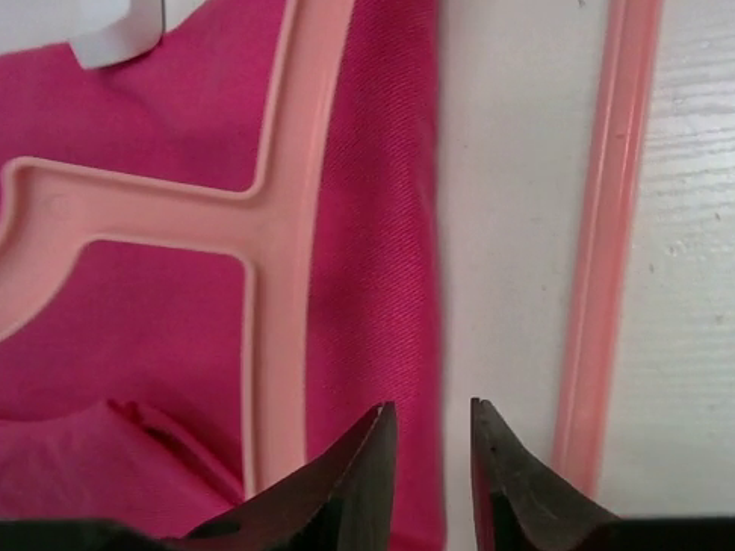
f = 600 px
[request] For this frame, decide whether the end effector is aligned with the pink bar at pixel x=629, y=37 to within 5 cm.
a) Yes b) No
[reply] b
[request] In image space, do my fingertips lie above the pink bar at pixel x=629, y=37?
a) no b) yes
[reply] a
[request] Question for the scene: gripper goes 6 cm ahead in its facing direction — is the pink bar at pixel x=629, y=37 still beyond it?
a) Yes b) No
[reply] a
